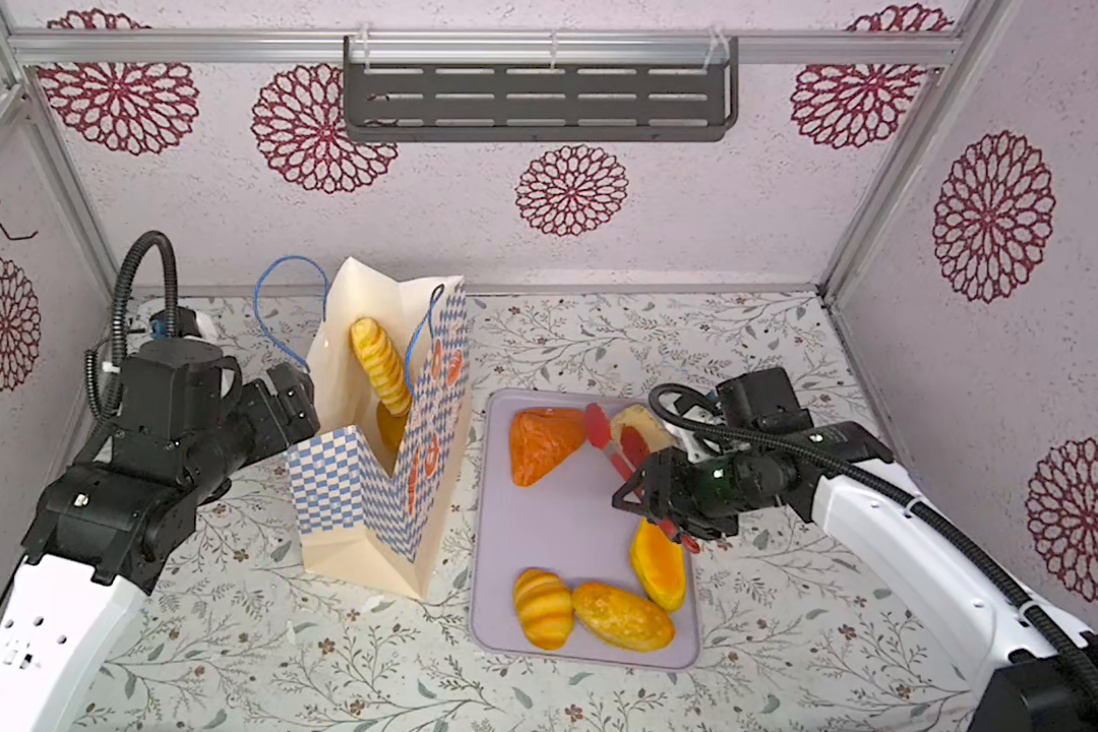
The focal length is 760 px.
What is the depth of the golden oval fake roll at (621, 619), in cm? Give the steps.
Actual size ~ 11.7 cm
Edges: (571, 597), (671, 641)
Size in pixels = sqrt((671 - 571)**2 + (641 - 597)**2) = 109 px
Depth = focal length * actual size / size in pixels = 760 * 11.7 / 109 = 81.6 cm
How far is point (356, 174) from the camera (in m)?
1.123
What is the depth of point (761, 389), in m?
0.677
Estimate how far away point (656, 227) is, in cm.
120.3
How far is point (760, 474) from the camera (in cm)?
63.7
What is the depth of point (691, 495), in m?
0.739
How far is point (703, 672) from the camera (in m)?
0.858
